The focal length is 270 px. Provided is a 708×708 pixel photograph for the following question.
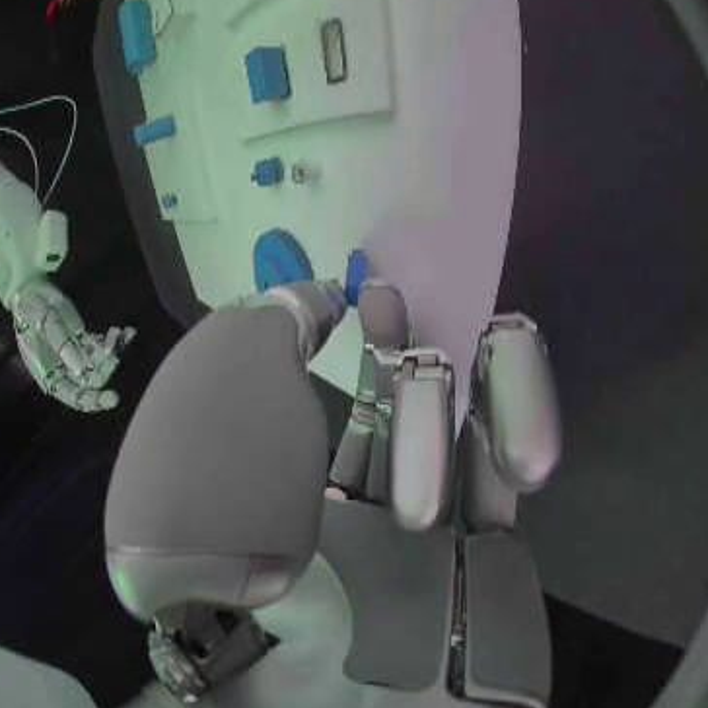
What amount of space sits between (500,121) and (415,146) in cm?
3.8

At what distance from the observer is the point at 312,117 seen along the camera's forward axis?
0.112m

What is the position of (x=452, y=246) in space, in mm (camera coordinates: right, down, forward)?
(46, -39, 115)

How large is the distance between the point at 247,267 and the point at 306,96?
14.5cm

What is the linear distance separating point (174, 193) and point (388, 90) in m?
0.260

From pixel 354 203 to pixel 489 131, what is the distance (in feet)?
0.242

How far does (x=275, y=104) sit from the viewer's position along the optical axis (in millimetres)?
118

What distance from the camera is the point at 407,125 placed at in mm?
97

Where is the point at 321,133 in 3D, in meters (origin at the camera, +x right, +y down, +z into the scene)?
(-0.014, -0.093, 0.120)

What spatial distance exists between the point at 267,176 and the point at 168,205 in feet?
0.578

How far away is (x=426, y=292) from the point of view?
0.136 meters

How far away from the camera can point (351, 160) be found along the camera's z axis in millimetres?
120

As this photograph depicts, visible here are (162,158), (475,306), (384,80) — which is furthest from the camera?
(162,158)

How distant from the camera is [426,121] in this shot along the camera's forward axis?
92 millimetres

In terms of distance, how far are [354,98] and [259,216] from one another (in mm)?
113

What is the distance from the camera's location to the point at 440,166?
9.9cm

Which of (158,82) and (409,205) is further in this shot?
(158,82)

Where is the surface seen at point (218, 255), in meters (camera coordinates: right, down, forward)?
(-0.142, -0.084, 0.248)

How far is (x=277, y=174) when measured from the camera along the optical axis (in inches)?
5.74

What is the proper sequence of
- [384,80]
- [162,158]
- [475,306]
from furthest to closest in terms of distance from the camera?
[162,158] → [475,306] → [384,80]

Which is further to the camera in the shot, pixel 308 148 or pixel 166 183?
pixel 166 183

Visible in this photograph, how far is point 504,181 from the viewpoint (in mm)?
88

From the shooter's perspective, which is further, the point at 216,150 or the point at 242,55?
the point at 216,150
